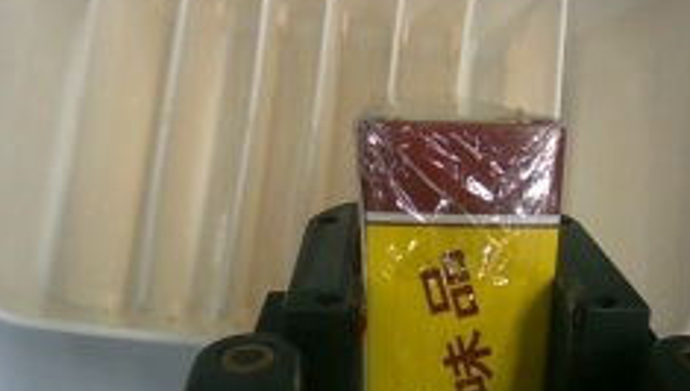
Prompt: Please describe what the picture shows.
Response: A dark gripper holds a shiny, plastic-wrapped yellow and dark red box with dark printed characters above a pale, ribbed container.

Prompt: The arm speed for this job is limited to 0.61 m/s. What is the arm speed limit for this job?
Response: 0.61 m/s

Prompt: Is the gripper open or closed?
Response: Closed around an object

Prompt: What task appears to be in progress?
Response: The gripper appears to be moving a plastic-wrapped box into or out of a pale, ribbed container.

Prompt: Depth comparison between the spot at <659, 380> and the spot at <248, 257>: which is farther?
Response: The spot at <248, 257>

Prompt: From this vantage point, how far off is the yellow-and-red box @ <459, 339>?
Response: About 8.5 centimetres

